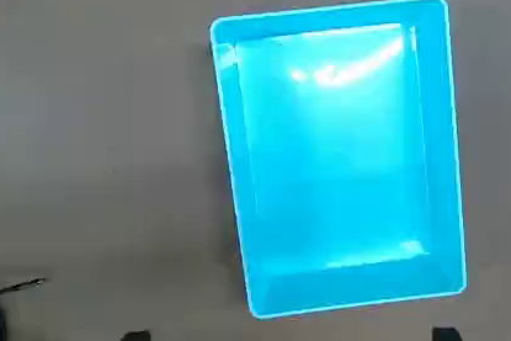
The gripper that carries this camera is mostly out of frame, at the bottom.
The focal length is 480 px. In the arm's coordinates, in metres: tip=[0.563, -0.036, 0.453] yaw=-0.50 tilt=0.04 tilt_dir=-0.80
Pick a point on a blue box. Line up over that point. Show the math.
Blue box: at (339, 108)
Spot straight below the gripper: (305, 165)
Gap right in the image ~ 0.043 m
Gap up in the image ~ 0.069 m
Image right, in the arm's axes = (cos(yaw), sin(yaw)) = (cos(-0.50), sin(-0.50)) = (0.878, -0.479)
Image up, in the arm's axes = (-sin(yaw), cos(yaw)) = (0.479, 0.878)
Move = gap right * image right + gap up * image up = 0.043 * (0.878, -0.479) + 0.069 * (0.479, 0.878) = (0.071, 0.040) m
Target = tip + move = (0.563, -0.036) + (0.071, 0.040) = (0.634, 0.004) m
Length of the move = sqrt(0.071**2 + 0.040**2) = 0.081 m
Already lined up (within 0.02 m)? 0.081 >= 0.02, so no
